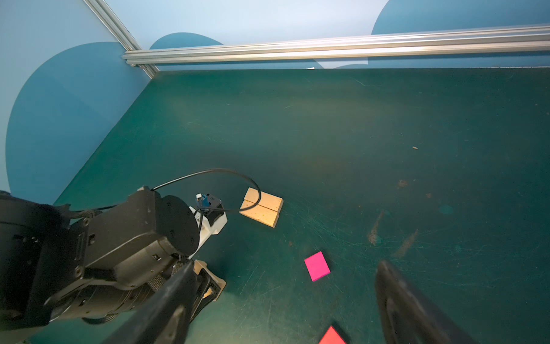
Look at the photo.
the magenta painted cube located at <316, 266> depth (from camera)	12.7 inches.
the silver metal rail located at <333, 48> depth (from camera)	18.3 inches.
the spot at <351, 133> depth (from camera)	16.8 inches.
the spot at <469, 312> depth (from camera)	10.4 inches.
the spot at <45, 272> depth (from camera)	5.8 inches.
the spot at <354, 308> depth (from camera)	11.8 inches.
